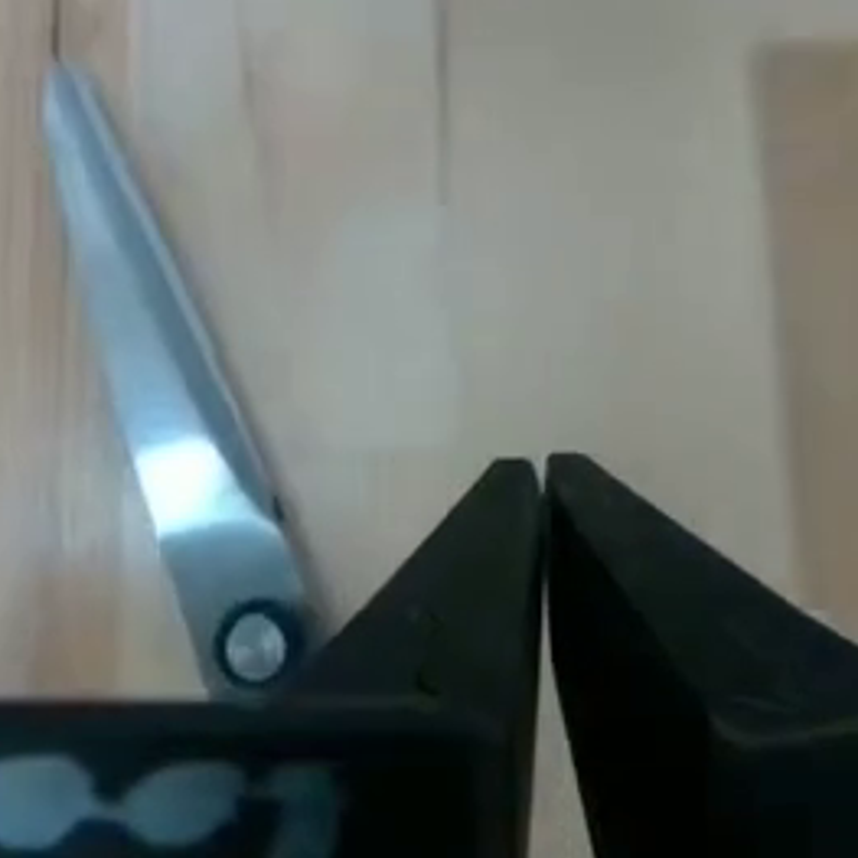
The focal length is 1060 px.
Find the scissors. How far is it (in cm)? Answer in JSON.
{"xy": [226, 549], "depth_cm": 13.3}
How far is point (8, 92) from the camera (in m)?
0.147
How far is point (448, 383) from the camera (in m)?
0.140
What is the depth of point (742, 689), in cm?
6.1
